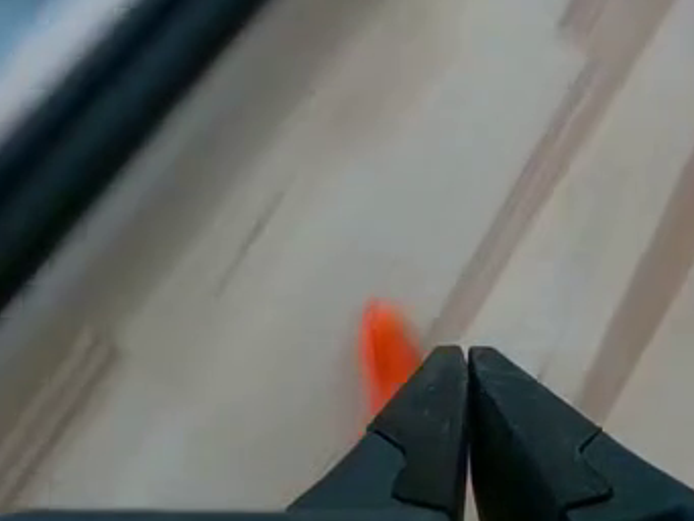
How far are the point at [389, 334] and the small orange-red pepper near [385, 346] from each other (mm)? 3 mm
depth of the small orange-red pepper near [385, 346]
In mm, please. 168 mm
So how far is the point at [222, 76] from the point at [263, 349] (mm)? 75 mm
What distance is the point at [157, 379] from the camera at (mm)? 166 mm
Can you measure the point at [652, 428] to the point at [503, 302] (mm)? 51 mm
How far away from the viewer does the point at [389, 334] sit (mm)? 168 mm
